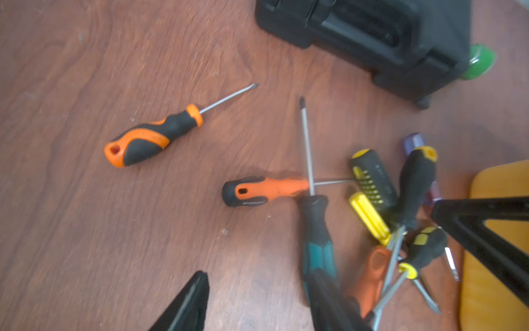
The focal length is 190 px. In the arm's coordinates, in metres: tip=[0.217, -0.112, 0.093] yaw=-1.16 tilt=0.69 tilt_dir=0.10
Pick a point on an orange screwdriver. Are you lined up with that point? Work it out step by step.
Orange screwdriver: at (250, 191)
Where the gripper would land if lowered straight down: (238, 244)
Gap right in the image ≈ 0.007 m
Gap up in the image ≈ 0.045 m
Image right, in the arm's axes = (cos(yaw), sin(yaw)) = (cos(-1.16), sin(-1.16)) = (0.399, -0.917)
Image up, in the arm's axes = (-sin(yaw), cos(yaw)) = (0.917, 0.399)
Move = gap right · image right + gap up · image up = 0.007 · (0.399, -0.917) + 0.045 · (0.917, 0.399) = (0.044, 0.012) m
New position = tip + move = (0.217, -0.112) + (0.044, 0.012) = (0.261, -0.100) m
Distance to move = √(0.044² + 0.012²) = 0.046 m
Lined up (within 0.02 m)? 0.046 ≥ 0.02, so no
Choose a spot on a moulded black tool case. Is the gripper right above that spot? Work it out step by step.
Moulded black tool case: at (406, 39)
Where the gripper would land if lowered straight down: (238, 244)
Gap right in the image ≈ 0.166 m
Gap up in the image ≈ 0.195 m
Image right, in the arm's axes = (cos(yaw), sin(yaw)) = (cos(-1.16), sin(-1.16)) = (0.399, -0.917)
Image up, in the arm's axes = (-sin(yaw), cos(yaw)) = (0.917, 0.399)
Move = gap right · image right + gap up · image up = 0.166 · (0.399, -0.917) + 0.195 · (0.917, 0.399) = (0.245, -0.074) m
New position = tip + move = (0.217, -0.112) + (0.245, -0.074) = (0.462, -0.186) m
Distance to move = √(0.245² + (-0.074)²) = 0.256 m
Lined up (within 0.02 m)? 0.256 ≥ 0.02, so no
